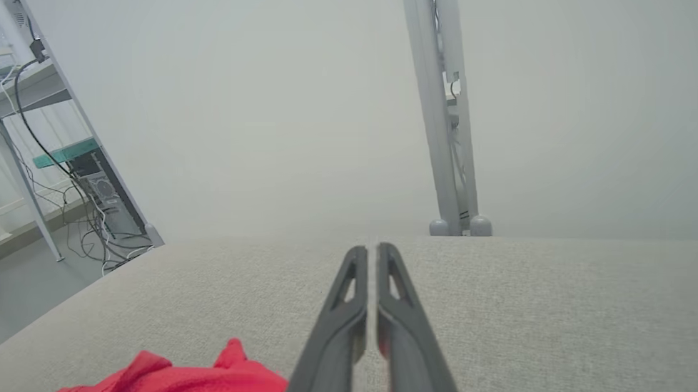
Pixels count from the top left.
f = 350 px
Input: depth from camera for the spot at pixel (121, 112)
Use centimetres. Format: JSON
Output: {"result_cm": 103.4}
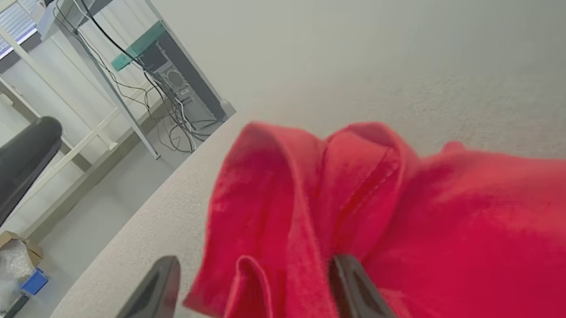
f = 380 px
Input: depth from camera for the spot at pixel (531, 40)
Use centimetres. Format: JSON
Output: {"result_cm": 28.8}
